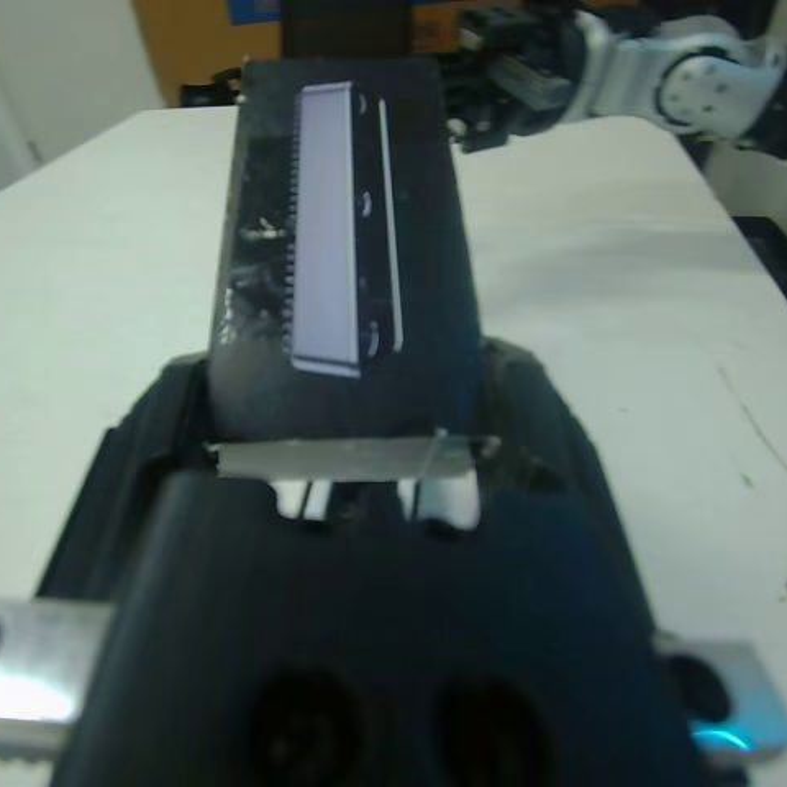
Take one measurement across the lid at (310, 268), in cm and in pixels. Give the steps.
Actual span ≈ 5.2 cm
Edges: (220, 268), (469, 268)
Span in the image = 469 - 220 = 249 px
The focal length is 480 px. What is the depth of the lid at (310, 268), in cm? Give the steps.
Depth = focal length · actual span / span in the image = 480 · 5.2 / 249 = 10.0 cm
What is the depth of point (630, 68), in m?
0.267
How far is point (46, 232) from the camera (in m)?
0.514
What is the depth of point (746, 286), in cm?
30.8
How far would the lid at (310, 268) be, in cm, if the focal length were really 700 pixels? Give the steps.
Depth = focal length · actual span / span in the image = 700 · 5.2 / 249 = 14.6 cm
